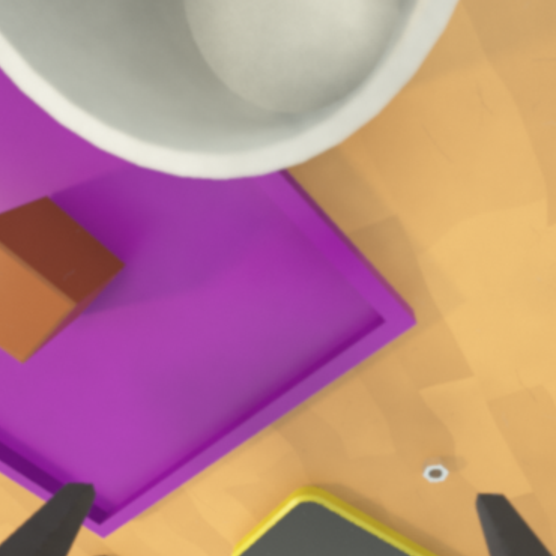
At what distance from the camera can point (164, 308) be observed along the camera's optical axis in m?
0.172

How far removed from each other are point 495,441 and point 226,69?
173mm

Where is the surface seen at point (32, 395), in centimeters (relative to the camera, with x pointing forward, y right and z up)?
(20.2, -10.8, -5.3)

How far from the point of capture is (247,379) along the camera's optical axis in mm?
179

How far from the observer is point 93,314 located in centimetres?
17.8

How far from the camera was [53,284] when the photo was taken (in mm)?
136

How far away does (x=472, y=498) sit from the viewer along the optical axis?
0.625 ft

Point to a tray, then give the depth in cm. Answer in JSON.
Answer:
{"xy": [160, 331], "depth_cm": 17.7}

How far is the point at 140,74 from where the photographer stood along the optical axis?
8.9 cm

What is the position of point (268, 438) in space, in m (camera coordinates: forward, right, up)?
(0.195, -0.004, -0.073)

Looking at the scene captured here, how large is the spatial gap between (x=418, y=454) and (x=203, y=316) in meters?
0.111

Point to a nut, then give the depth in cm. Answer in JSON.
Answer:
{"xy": [438, 468], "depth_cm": 18.0}

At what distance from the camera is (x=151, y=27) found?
0.106 m

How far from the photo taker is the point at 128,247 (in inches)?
6.45

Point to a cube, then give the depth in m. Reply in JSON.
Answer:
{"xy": [24, 275], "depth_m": 0.135}
